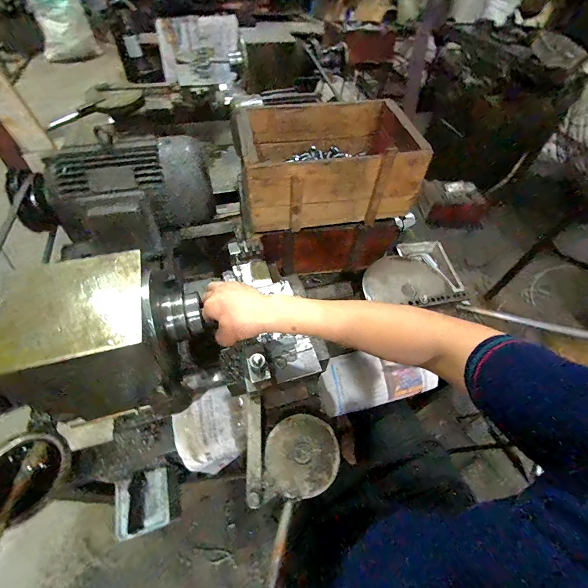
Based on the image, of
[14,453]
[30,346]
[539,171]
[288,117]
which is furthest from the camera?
[539,171]

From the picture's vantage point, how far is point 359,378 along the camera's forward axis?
2.072ft

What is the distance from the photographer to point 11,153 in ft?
2.383

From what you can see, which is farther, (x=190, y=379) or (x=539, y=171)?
(x=539, y=171)

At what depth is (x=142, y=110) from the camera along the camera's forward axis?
1081 mm

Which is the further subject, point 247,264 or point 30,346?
point 247,264

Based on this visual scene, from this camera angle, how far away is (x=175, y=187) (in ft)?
2.111

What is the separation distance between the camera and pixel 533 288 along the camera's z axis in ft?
5.030

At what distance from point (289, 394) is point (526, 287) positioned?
161.6cm

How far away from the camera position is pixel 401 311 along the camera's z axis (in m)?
0.356

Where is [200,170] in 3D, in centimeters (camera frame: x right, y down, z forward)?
(-20.3, -26.8, 66.4)

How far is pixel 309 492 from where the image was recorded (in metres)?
0.391

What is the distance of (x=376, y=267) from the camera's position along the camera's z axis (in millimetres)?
655

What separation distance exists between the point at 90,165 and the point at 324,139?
1.684 feet

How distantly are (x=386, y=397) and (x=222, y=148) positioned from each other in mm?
1046

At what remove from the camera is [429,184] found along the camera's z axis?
189.5 centimetres

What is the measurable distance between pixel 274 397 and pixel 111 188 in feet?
1.645

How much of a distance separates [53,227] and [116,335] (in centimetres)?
48.3

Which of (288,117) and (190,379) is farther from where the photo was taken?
(288,117)

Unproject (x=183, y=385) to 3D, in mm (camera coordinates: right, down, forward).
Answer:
(-183, 152, 506)

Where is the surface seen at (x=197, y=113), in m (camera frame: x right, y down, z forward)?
(-0.341, -0.635, 1.074)

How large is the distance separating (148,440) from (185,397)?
0.138 metres

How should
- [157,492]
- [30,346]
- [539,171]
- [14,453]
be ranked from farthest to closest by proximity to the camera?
[539,171], [157,492], [14,453], [30,346]
